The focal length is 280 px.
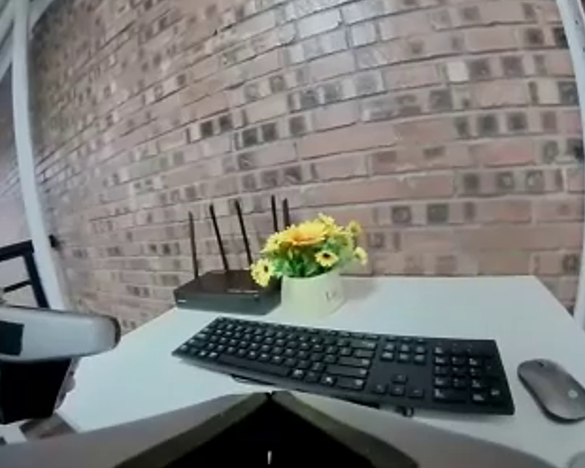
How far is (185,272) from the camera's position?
958 millimetres

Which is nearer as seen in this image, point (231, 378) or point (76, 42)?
point (231, 378)

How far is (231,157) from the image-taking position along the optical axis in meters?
0.79

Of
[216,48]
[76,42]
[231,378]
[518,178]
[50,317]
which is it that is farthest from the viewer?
[76,42]

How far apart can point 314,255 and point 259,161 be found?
36.5cm

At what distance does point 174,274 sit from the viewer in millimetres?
984

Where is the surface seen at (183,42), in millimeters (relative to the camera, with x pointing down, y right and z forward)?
(-618, -333, 779)

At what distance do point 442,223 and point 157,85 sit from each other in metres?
0.96

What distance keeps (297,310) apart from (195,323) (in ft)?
0.69

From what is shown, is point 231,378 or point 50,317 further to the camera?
point 231,378

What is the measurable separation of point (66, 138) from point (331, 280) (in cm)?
147.7

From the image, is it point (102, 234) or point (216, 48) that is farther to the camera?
point (102, 234)

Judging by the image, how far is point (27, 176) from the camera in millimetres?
1127

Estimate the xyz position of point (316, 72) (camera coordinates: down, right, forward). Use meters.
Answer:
(-0.394, 0.061, 0.649)

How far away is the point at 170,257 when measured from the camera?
974 mm

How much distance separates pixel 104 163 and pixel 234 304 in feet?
3.12

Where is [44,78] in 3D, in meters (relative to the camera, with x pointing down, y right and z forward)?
(-0.932, -1.401, 1.186)

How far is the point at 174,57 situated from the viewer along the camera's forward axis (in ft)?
2.64

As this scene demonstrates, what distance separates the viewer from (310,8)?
0.62m

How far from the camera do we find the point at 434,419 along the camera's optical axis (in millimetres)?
240

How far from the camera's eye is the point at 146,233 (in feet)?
3.31

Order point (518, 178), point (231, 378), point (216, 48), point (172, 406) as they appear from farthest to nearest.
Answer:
point (216, 48)
point (518, 178)
point (231, 378)
point (172, 406)

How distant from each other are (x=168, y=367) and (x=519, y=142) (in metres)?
0.79
